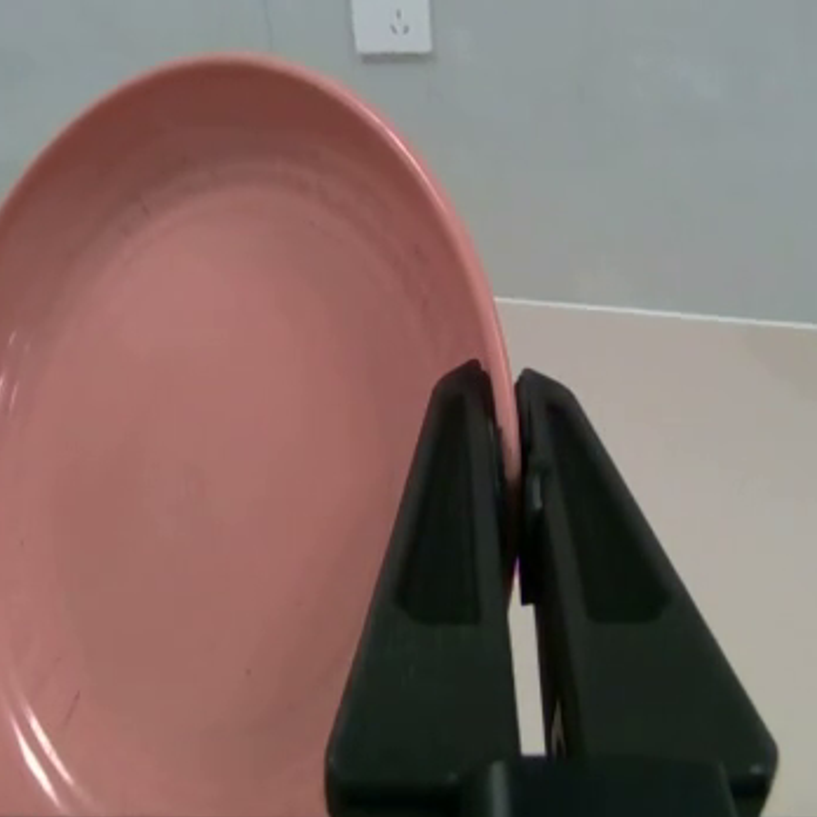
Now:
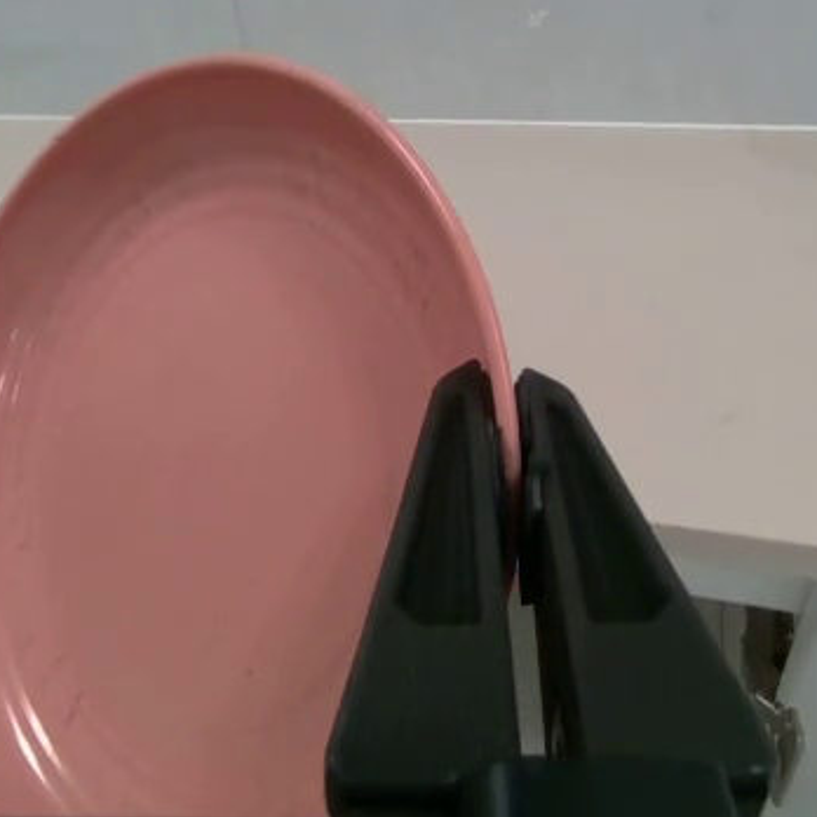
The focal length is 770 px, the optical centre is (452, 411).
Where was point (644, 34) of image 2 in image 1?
[663, 240]
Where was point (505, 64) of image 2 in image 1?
[537, 256]
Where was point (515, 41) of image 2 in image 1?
[546, 237]
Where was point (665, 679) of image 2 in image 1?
on the gripper
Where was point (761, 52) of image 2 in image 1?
[768, 262]
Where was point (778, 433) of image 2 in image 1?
[773, 718]
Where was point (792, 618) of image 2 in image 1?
out of view
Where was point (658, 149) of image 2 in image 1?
[675, 355]
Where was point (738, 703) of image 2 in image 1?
on the gripper
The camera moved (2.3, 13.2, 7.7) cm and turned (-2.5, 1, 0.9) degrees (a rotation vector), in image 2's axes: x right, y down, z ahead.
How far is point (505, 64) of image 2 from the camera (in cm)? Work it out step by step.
Match in image 1: (537, 256)
Lens distortion: small
Without the rotation = (537, 256) rotated by (2.5, -1, -0.9) degrees = (521, 220)
Parallax in y = 220 − 64 = 156 px
Pixels from centre = 220 − 411 = -191 px
Depth = (focal length × move down − pixels from centre × move ahead) / parallax = (770 × 13.2 − (-191) × 7.7) / 156 = (10164 − (-1470.7)) / 156 = 11634.7 / 156 = 74.6 cm
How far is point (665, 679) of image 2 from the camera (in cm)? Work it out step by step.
Match in image 1: it moves with the camera, so can't triangulate
Estimated depth ≈ 7.2 cm
